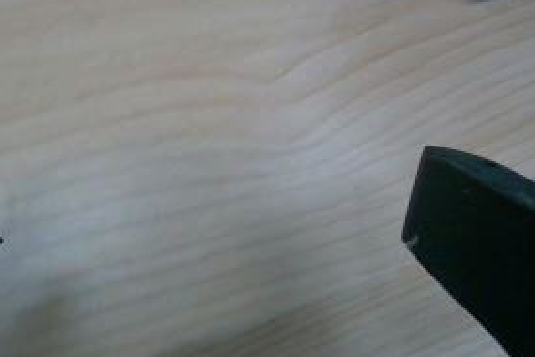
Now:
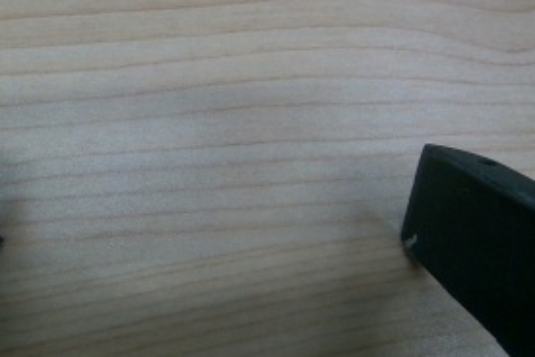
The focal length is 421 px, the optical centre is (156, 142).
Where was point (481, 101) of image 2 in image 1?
[265, 190]
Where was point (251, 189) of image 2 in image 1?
[68, 319]
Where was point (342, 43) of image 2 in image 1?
[146, 158]
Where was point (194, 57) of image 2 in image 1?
[14, 198]
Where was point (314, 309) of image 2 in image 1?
out of view
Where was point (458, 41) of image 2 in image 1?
[244, 137]
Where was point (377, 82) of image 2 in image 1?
[177, 190]
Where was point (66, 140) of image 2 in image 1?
out of view
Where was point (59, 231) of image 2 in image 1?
out of view
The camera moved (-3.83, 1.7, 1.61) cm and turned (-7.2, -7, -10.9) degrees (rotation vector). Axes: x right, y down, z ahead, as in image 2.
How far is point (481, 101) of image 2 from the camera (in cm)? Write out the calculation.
In image 1: (265, 190)
Lens distortion: small
With the camera's turn undone = (265, 190) rotated by (7.2, 7, 10.9) degrees = (314, 163)
Shift in x = 314 - 481 = -167 px
Pixels from centre = 314 - 156 = 158 px
Depth = (focal length × move right - pixels from centre × move ahead) / shift = (421 × (-3.83) - 158 × 1.61) / (-167) = (-1612.43 - 254.38) / (-167) = -1866.81 / (-167) = 11.2 cm
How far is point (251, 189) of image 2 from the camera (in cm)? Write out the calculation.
In image 1: (68, 319)
Lens distortion: small
With the camera's turn undone = (68, 319) rotated by (7.2, 7, 10.9) degrees = (98, 243)
Shift in x = 98 - 251 = -153 px
Pixels from centre = 98 - 156 = -58 px
Depth = (focal length × move right - pixels from centre × move ahead) / shift = (421 × (-3.83) - (-58) × 1.61) / (-153) = (-1612.43 - (-93.38)) / (-153) = -1519.05 / (-153) = 9.9 cm
